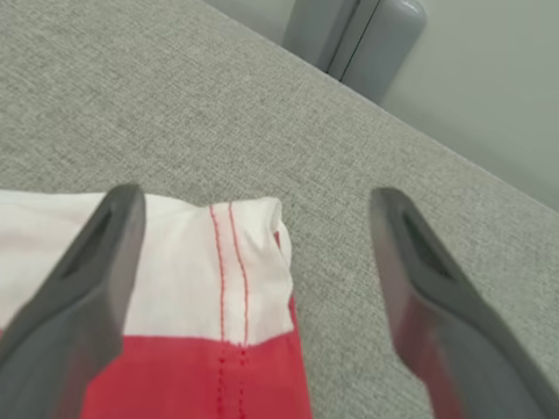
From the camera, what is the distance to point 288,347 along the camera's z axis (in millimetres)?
155

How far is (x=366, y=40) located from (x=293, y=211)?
13.83 inches

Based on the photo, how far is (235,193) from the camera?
0.585 ft

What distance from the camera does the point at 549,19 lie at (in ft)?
1.36

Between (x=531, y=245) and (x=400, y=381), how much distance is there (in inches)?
3.11

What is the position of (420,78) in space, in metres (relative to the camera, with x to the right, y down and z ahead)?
(0.122, -0.115, 0.503)

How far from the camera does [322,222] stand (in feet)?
0.60

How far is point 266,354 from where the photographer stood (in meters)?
0.15

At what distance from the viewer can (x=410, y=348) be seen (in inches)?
3.60

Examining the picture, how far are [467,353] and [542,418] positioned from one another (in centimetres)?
1.2

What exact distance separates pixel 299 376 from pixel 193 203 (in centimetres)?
5.6

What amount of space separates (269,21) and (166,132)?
37.7 centimetres

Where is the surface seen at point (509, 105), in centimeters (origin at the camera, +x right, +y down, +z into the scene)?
(18.9, -8.7, 48.1)

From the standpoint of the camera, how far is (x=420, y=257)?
0.313ft

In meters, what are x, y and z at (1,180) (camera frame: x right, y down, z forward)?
(-0.078, -0.008, 0.155)

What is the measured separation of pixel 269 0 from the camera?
0.51m

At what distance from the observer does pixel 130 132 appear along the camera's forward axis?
178 millimetres
